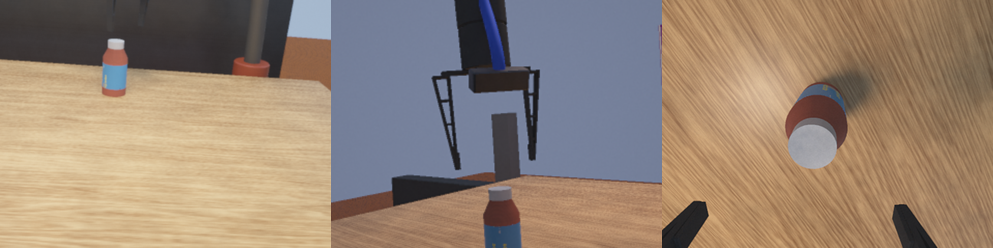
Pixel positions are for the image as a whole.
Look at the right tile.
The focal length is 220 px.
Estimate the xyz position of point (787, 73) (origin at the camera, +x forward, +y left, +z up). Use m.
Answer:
(0.220, 0.041, 0.052)

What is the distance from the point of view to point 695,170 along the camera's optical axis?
0.863ft

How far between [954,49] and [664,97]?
0.993ft

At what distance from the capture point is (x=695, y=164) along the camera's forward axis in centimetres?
26.0

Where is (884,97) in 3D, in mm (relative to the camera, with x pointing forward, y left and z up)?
(226, -60, 28)

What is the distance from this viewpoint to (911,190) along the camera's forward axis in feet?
0.869

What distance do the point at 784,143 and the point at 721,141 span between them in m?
0.073

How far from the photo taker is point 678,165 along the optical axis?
26.2cm

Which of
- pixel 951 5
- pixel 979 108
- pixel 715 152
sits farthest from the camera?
pixel 715 152

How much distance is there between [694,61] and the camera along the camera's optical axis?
0.219 m

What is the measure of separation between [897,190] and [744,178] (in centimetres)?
19.0

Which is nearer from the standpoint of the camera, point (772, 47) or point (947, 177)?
point (772, 47)

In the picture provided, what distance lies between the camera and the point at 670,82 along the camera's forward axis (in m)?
0.227

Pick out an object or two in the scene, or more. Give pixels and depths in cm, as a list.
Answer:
- bottle [816, 125]: 12.7 cm

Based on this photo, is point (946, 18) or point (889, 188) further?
point (889, 188)

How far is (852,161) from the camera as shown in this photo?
253 mm

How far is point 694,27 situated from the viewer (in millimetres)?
208

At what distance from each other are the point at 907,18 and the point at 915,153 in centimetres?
14.3
